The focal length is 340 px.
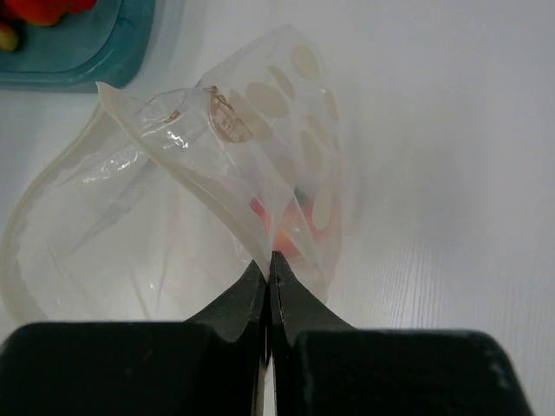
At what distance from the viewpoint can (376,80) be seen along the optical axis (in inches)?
15.24

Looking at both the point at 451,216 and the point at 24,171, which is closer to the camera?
the point at 451,216

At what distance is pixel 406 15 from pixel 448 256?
0.279m

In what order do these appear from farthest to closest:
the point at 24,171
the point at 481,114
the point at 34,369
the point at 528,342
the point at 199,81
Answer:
the point at 24,171 → the point at 199,81 → the point at 481,114 → the point at 528,342 → the point at 34,369

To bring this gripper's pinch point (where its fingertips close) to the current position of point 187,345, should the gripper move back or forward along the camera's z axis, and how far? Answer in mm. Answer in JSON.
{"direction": "back", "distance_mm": 116}

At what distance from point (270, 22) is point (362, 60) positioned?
125mm

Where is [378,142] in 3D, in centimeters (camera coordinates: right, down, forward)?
(11.3, -7.6, 37.7)

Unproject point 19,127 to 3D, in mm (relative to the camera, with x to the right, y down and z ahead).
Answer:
(-355, -114, 462)

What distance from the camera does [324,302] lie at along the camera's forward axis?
1.190ft

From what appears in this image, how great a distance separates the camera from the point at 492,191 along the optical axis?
0.351m

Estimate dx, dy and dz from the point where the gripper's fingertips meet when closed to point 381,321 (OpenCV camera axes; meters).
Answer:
(0.113, 0.095, 0.205)

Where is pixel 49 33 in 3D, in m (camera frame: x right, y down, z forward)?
(-0.320, -0.250, 0.472)

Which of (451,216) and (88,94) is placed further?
(88,94)

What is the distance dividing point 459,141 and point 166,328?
0.399m

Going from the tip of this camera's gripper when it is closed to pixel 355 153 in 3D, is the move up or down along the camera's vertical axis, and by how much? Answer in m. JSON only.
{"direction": "up", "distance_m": 0.084}

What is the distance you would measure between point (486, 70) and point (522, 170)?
0.116 metres

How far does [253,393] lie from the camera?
61mm

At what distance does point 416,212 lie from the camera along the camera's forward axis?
1.185 feet

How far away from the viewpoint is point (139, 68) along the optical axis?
438mm

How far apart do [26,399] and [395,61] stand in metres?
0.433

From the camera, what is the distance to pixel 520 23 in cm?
36.9

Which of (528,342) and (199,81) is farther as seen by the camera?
(199,81)

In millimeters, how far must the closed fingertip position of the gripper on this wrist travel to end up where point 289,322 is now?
74

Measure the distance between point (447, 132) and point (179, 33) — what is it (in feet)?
1.157

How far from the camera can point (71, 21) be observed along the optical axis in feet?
1.536

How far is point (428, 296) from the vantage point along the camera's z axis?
0.349m

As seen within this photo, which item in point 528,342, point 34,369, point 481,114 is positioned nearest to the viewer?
point 34,369
